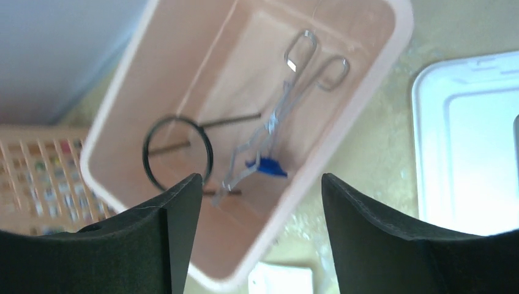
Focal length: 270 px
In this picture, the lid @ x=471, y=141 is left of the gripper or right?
right

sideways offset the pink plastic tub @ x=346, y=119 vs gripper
63 mm to the right

